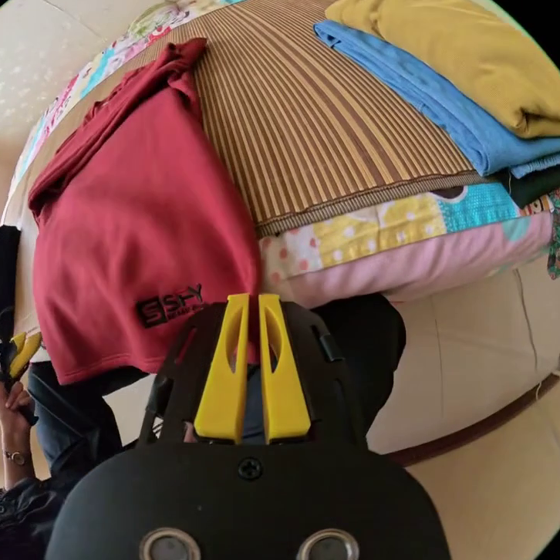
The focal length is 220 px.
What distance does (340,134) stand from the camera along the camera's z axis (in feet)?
0.668

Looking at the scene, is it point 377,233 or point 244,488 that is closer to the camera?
point 244,488

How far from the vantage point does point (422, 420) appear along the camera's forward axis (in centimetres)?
76.4

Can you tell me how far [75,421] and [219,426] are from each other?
0.612 metres

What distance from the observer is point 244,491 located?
34 millimetres

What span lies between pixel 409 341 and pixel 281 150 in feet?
3.031

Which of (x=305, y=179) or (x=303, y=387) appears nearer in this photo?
(x=303, y=387)

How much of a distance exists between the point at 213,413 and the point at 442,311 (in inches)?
41.97

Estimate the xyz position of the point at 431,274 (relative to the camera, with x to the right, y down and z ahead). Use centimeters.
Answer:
(16.1, -0.8, 20.1)

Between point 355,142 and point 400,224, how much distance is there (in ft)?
0.322

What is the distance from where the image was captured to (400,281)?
207mm

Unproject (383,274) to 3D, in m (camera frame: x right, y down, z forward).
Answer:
(0.101, -0.006, 0.199)

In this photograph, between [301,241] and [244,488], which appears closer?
[244,488]

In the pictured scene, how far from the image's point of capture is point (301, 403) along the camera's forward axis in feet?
0.210

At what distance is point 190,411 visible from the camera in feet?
0.183

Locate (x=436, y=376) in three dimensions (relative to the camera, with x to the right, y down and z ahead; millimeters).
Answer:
(727, 407, 792)

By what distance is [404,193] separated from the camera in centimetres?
18.0

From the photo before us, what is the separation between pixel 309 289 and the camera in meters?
0.212

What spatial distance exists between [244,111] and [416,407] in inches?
46.00

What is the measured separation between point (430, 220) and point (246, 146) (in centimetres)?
20.7

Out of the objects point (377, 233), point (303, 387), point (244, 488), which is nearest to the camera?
point (244, 488)

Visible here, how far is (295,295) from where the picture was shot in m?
0.214

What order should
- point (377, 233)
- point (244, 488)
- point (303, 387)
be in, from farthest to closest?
point (377, 233)
point (303, 387)
point (244, 488)
